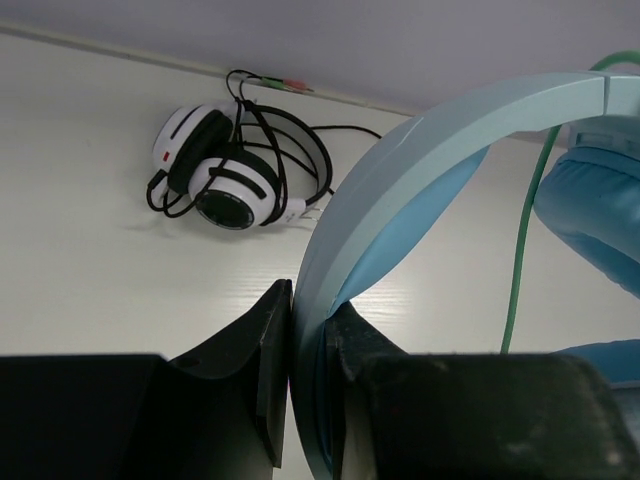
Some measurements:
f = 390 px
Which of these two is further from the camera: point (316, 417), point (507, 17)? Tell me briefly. Looks like point (507, 17).
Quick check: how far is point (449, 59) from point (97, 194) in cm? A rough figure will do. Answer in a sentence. It's about 48 cm.
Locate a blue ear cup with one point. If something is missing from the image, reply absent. (590, 210)
